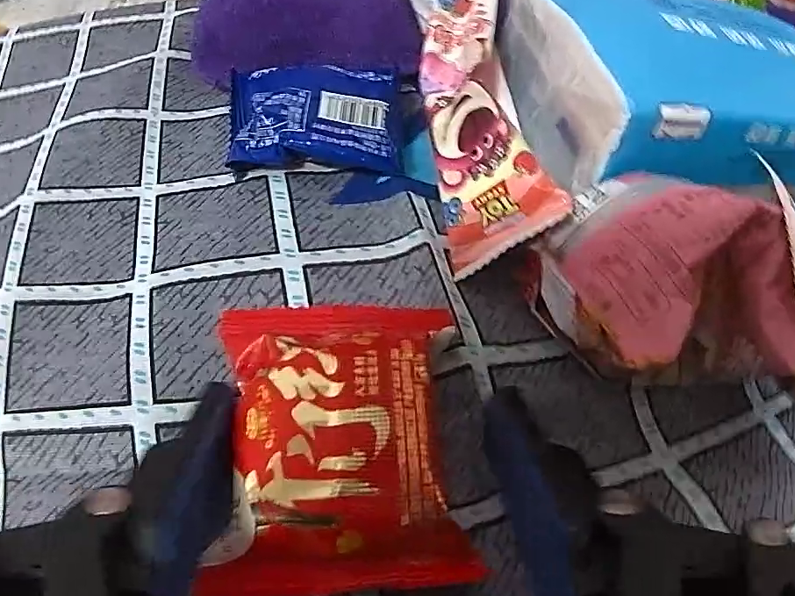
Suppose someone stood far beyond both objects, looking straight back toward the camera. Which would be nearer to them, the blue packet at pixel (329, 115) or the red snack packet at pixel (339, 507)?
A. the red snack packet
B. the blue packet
B
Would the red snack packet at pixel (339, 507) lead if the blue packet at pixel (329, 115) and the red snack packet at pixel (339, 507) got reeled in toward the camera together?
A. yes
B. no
A
